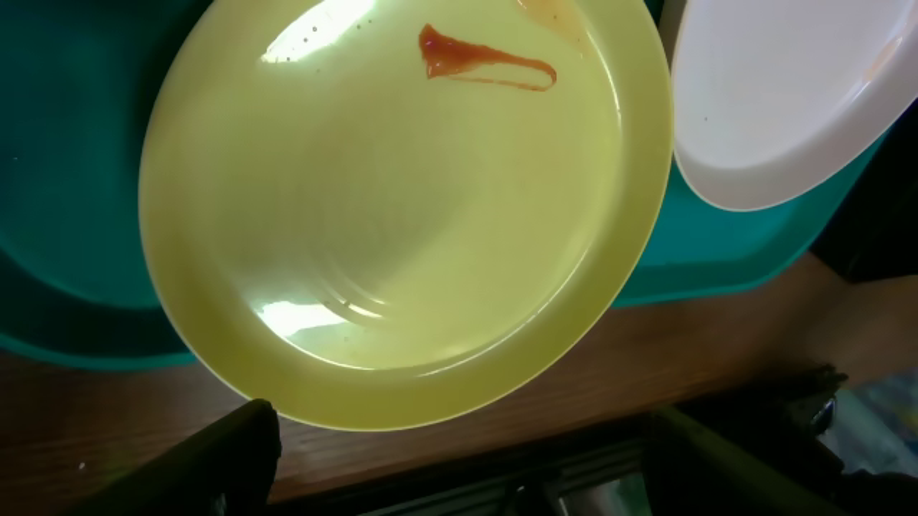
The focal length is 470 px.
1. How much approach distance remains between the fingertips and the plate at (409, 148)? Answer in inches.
About 4 inches.
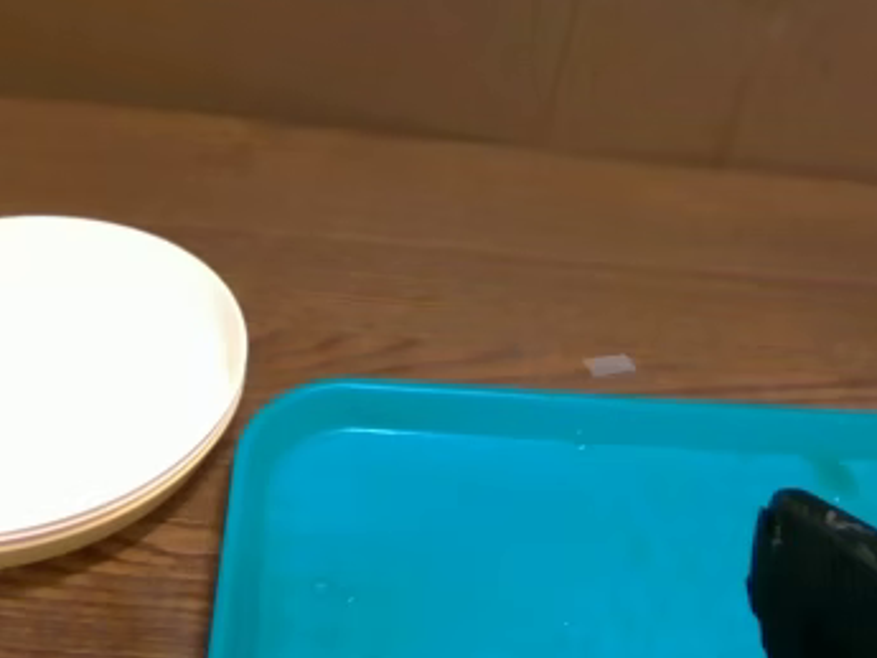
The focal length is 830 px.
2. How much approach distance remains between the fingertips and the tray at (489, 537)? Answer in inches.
About 6 inches.
